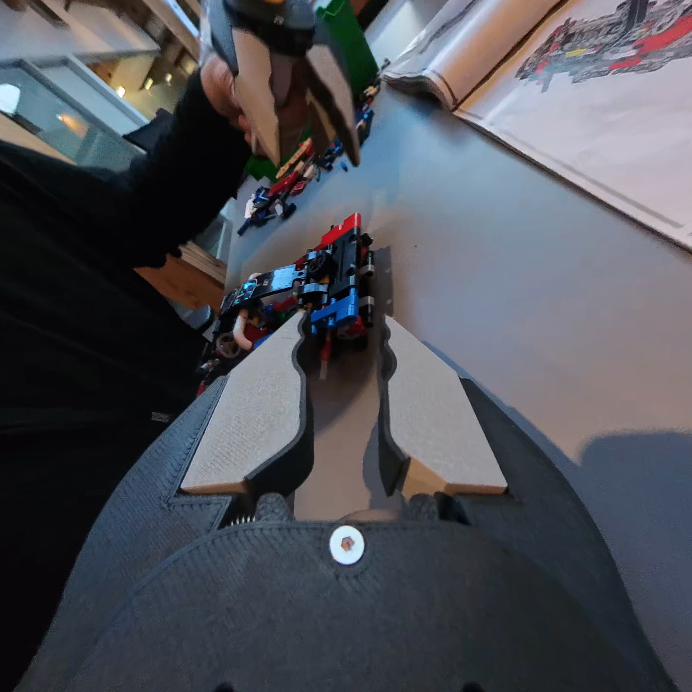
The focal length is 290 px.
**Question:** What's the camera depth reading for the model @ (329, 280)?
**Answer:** ~0.199 meters

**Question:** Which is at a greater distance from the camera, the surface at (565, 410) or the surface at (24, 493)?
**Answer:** the surface at (24, 493)

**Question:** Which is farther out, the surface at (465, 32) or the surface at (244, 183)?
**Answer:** the surface at (244, 183)

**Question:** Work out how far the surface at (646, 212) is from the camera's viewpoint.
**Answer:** ~0.133 meters

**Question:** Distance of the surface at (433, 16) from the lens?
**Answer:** ~0.423 meters

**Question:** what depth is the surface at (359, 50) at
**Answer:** ~0.455 meters

